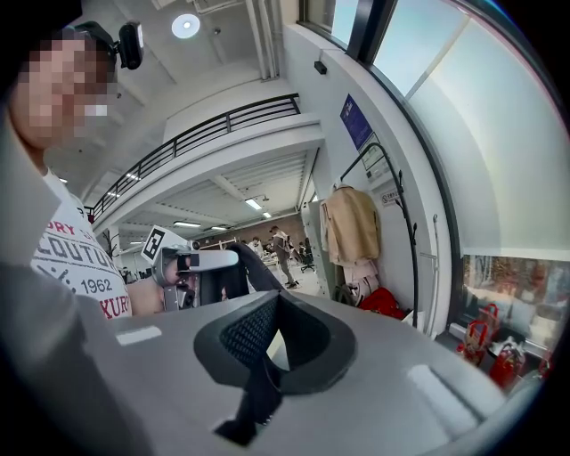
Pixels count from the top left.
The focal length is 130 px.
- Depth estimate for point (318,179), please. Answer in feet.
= 9.6
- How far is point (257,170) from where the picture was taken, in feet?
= 9.7
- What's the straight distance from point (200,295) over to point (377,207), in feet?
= 4.8
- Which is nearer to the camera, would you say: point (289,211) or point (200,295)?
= point (200,295)
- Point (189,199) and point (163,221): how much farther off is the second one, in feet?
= 1.8
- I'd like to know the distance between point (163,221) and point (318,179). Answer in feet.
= 17.6
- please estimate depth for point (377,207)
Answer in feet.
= 3.8
